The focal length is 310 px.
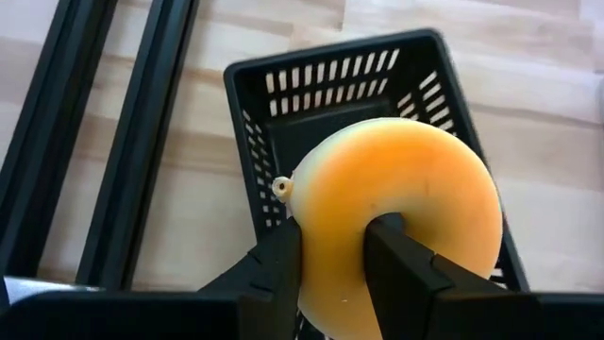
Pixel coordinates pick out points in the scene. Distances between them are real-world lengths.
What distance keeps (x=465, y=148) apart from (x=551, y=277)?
15.2 cm

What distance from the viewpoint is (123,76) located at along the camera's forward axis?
19.5cm

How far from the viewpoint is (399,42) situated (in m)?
0.149

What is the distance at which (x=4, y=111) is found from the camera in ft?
0.609

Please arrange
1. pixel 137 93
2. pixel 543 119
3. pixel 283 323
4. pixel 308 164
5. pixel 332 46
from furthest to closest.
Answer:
1. pixel 543 119
2. pixel 137 93
3. pixel 332 46
4. pixel 308 164
5. pixel 283 323

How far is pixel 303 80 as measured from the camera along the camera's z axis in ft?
0.518

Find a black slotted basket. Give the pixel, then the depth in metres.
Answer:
[330,85], 0.168 metres

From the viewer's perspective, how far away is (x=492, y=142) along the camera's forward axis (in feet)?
0.651

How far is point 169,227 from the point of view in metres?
0.180

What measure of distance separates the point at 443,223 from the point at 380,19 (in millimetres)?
167

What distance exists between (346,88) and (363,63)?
0.020 m

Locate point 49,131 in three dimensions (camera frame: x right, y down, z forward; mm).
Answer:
(-140, -22, 165)

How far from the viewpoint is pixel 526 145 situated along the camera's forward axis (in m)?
0.199

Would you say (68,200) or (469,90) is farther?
(469,90)

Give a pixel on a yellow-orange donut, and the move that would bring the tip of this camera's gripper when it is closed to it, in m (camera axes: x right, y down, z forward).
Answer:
[415,189], offset (0.023, -0.014, -0.017)

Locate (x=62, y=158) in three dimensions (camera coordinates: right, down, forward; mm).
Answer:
(-139, -8, 174)

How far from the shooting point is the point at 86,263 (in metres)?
0.153

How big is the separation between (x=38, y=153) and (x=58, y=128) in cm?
1.6

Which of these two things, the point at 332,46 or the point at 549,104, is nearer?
the point at 332,46
